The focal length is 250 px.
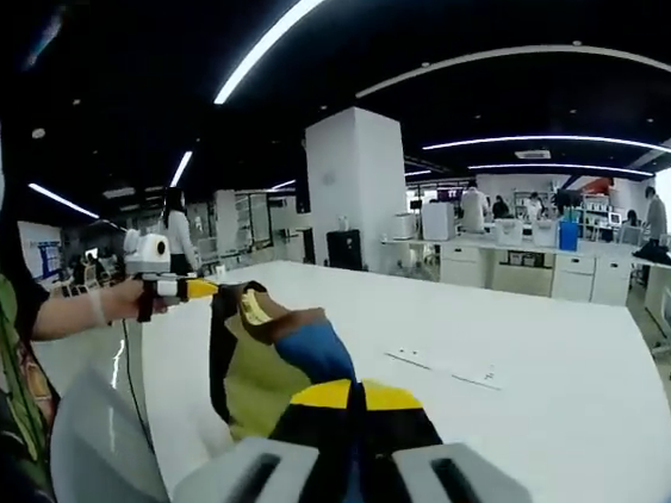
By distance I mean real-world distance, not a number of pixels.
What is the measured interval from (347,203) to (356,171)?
1.383 feet

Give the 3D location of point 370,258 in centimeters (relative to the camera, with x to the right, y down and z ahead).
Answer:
(42.3, 8.1, 305.1)

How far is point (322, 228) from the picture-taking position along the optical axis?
3.46 metres

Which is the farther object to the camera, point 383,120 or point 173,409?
point 383,120

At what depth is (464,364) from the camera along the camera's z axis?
471mm

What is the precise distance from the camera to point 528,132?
325.1 cm

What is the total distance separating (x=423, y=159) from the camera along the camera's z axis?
5.29m

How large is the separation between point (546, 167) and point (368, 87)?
5.03 metres

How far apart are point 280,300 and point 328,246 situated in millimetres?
2125

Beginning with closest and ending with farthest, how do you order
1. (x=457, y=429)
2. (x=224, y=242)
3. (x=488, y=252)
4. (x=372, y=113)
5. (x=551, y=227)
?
1. (x=457, y=429)
2. (x=551, y=227)
3. (x=488, y=252)
4. (x=372, y=113)
5. (x=224, y=242)

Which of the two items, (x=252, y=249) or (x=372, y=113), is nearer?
(x=372, y=113)

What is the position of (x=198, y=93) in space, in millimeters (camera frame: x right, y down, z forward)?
(-1607, -1825, 2156)

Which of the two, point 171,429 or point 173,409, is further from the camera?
point 173,409

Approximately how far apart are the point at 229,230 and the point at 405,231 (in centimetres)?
444.3

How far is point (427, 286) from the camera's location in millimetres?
1053

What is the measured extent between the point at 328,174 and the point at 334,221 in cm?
63.7

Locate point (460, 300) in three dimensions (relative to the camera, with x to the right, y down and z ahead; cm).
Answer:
(46.6, 18.3, 84.3)

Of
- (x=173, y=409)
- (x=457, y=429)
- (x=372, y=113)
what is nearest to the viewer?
(x=457, y=429)

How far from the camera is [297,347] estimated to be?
0.14 meters

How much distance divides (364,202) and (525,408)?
9.240ft

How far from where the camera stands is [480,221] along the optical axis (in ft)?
12.46

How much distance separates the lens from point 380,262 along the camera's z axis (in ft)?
10.33

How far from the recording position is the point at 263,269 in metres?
1.73
